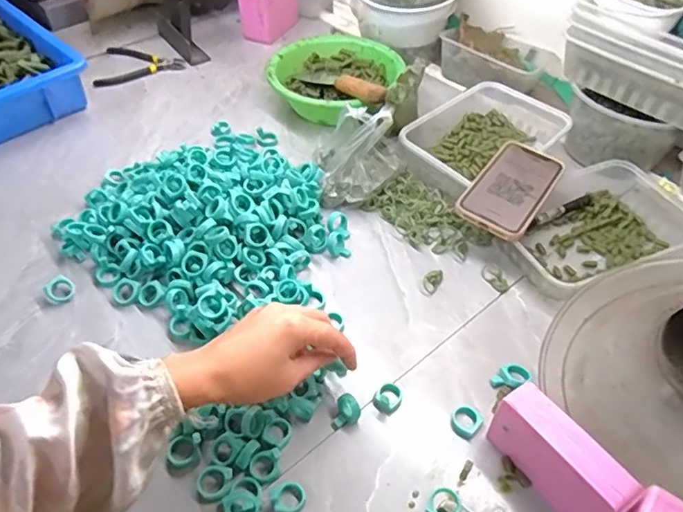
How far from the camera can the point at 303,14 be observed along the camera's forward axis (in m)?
1.074

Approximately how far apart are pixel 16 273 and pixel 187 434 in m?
0.310

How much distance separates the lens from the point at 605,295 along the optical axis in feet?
1.335

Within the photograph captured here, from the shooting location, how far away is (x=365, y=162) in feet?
2.272

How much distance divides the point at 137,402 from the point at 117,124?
587 millimetres

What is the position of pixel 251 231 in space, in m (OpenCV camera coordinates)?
(-0.102, -0.028, 0.603)

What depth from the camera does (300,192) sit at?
0.648 m

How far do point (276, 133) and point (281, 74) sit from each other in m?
0.125

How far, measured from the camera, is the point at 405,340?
0.556m

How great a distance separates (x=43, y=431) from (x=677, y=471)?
1.548ft

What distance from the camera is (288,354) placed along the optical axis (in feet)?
1.371

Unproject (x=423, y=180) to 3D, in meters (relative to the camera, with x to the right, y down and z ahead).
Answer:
(0.106, -0.099, 0.710)

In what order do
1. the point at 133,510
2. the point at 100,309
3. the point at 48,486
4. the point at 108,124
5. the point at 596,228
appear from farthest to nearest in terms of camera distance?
1. the point at 108,124
2. the point at 596,228
3. the point at 100,309
4. the point at 133,510
5. the point at 48,486

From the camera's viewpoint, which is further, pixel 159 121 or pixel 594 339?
pixel 159 121

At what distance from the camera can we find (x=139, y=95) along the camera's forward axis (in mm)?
869

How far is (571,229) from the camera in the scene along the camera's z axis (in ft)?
2.196

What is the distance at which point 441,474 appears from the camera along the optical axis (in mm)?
461

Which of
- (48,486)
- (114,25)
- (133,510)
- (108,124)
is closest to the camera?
(48,486)

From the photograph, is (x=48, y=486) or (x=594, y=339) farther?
(x=594, y=339)

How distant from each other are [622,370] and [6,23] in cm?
105.9

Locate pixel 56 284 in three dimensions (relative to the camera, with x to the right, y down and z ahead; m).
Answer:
(-0.314, 0.031, 0.579)

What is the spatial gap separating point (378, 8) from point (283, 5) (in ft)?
0.764

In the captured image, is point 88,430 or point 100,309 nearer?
point 88,430
